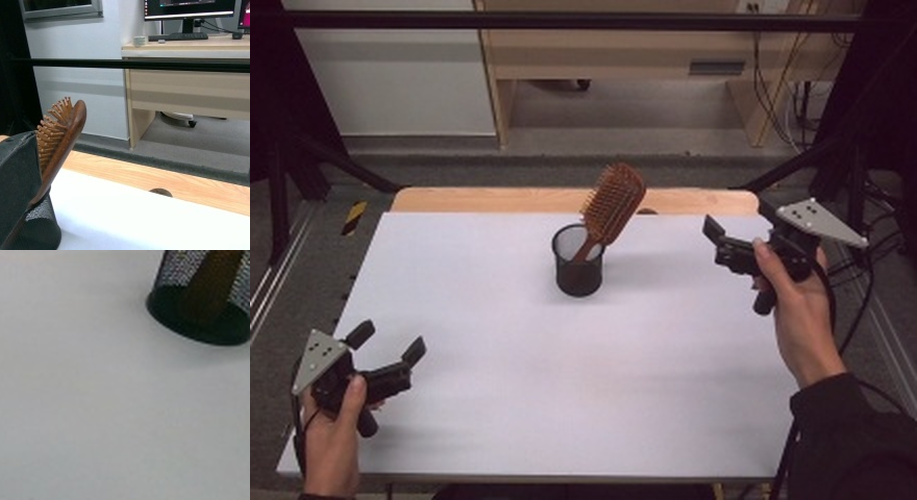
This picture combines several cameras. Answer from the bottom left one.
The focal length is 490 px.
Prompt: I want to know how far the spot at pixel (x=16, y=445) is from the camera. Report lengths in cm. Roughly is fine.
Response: Depth: 24 cm.

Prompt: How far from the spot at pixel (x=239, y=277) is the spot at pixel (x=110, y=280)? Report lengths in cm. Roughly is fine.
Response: About 12 cm.

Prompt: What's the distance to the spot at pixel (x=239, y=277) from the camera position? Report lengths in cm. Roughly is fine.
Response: 36 cm, roughly.

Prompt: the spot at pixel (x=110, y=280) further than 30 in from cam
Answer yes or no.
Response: No.

